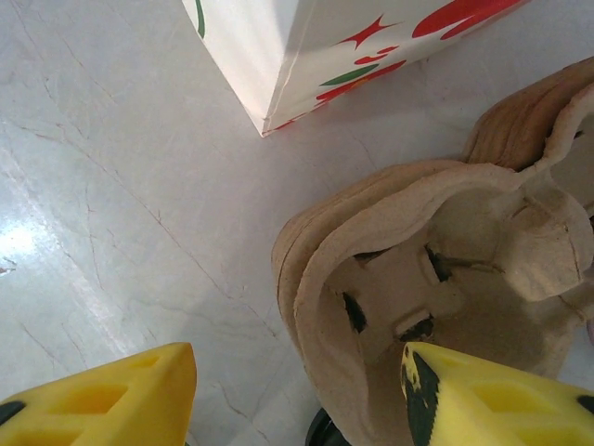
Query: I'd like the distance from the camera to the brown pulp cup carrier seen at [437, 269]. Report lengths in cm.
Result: About 17.5 cm
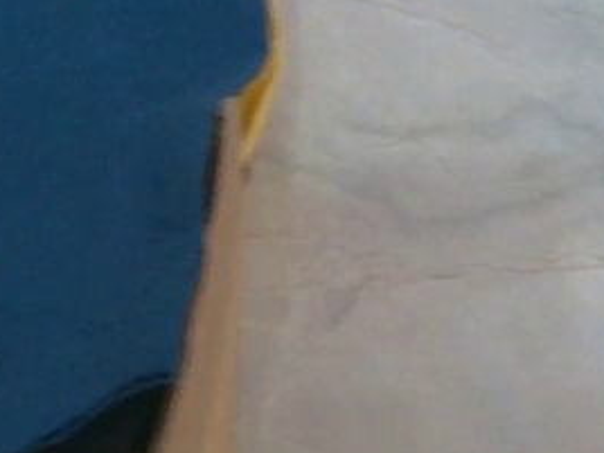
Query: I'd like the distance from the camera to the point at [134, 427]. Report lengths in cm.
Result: About 9.1 cm
